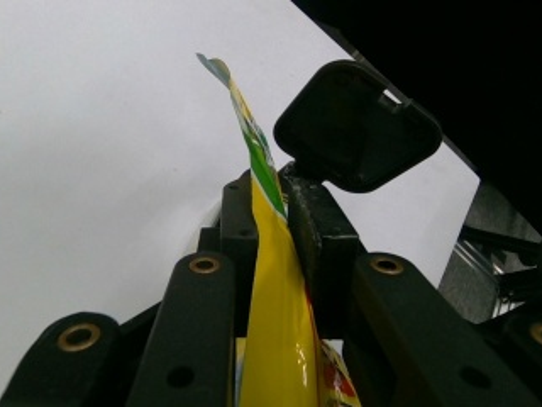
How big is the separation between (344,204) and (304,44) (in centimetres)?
18.9

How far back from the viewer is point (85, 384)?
0.161 ft

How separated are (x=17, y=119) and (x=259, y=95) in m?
0.208

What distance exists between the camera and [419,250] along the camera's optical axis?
377 mm

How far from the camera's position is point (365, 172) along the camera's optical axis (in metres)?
0.220

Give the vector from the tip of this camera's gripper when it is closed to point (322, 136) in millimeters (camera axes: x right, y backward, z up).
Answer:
(29, -96, 44)

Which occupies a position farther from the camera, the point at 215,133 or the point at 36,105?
the point at 215,133

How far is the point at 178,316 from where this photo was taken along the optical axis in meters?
0.061

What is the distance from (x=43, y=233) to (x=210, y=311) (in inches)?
8.60

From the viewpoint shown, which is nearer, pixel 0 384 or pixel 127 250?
pixel 0 384

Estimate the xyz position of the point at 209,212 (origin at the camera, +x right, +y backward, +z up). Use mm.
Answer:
(-50, -290, -7)

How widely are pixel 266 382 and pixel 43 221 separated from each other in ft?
0.719

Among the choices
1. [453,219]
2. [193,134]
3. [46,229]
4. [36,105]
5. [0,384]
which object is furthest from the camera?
[453,219]

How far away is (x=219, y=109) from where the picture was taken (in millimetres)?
331

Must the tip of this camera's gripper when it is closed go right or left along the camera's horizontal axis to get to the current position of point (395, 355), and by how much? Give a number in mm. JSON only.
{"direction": "right", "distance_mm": 21}

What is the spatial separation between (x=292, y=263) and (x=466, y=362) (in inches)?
1.72

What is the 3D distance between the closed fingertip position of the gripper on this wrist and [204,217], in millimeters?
181

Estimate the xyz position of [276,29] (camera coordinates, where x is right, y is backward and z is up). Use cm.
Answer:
(0.6, -40.2, 19.0)

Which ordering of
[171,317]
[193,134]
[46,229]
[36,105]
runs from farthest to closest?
[193,134]
[36,105]
[46,229]
[171,317]

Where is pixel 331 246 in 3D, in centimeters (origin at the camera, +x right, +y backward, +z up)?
(1.3, -8.3, -1.0)

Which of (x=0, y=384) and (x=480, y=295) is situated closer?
(x=0, y=384)

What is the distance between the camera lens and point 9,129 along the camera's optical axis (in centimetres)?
24.1

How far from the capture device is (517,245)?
1.362 meters

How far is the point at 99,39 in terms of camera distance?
0.980 ft

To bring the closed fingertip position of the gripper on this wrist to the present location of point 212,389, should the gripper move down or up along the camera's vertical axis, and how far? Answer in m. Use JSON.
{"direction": "down", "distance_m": 0.019}

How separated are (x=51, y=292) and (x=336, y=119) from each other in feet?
0.664

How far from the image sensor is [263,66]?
373 millimetres
